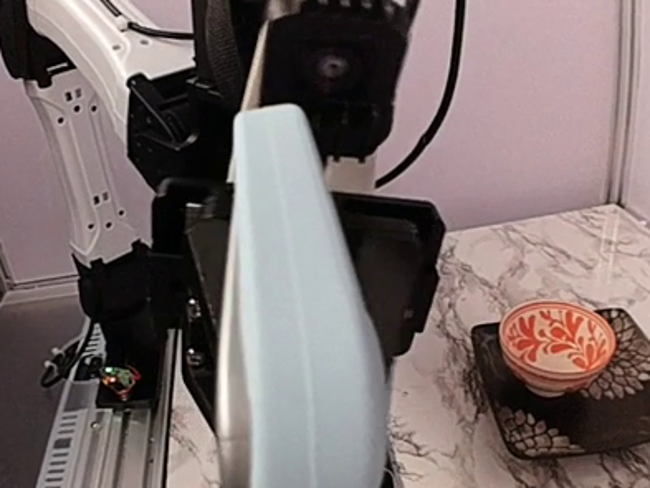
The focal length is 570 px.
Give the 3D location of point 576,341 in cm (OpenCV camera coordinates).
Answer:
(25.6, 9.9, 53.7)

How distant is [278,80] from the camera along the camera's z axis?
0.491ft

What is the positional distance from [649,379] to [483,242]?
1.143 ft

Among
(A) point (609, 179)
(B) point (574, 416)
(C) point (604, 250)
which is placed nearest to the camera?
(B) point (574, 416)

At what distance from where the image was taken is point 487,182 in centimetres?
87.3

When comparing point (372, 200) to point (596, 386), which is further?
point (596, 386)

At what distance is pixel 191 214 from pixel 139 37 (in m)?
0.212

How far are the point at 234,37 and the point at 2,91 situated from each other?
62.0cm

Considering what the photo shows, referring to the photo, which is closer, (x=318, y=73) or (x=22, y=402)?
(x=318, y=73)

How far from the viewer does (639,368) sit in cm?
51.8

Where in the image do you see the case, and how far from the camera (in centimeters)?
(301, 369), 5.5 centimeters

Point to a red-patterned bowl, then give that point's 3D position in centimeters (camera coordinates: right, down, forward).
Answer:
[558, 343], at (24.0, 10.1, 54.8)

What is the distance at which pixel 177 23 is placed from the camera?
0.687 m

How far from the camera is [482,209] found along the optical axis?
89.3 cm

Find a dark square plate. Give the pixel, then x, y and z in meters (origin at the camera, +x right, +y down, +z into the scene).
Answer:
(622, 411), at (0.285, 0.158, 0.479)

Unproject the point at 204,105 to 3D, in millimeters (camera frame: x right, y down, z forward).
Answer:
(-60, -70, 277)

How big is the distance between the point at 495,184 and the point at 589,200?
7.87 inches

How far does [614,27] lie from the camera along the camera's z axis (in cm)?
79.6

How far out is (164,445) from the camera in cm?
51.2

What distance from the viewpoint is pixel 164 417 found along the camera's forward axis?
1.787 ft
